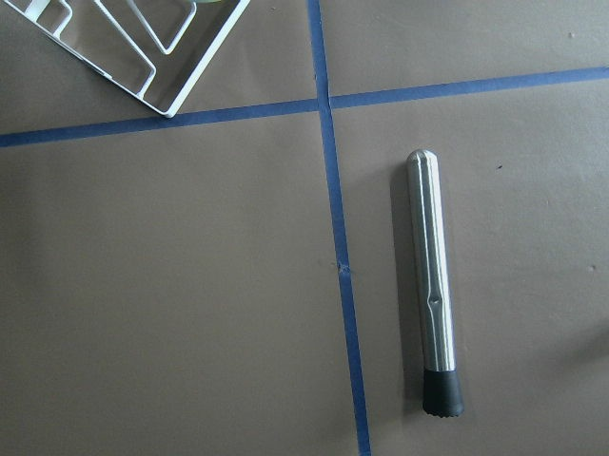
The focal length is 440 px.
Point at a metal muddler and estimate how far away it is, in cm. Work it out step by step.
Pixel: (442, 401)
Edges: (426, 150), (443, 416)
Size in pixels = sqrt((443 - 426)^2 + (416 - 150)^2) = 267 px
Actual size: about 20.8 cm
Depth = focal length * actual size / size in pixels = 440 * 20.8 / 267 = 34.3 cm
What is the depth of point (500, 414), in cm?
36.7
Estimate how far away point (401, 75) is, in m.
0.354
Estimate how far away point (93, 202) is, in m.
0.349
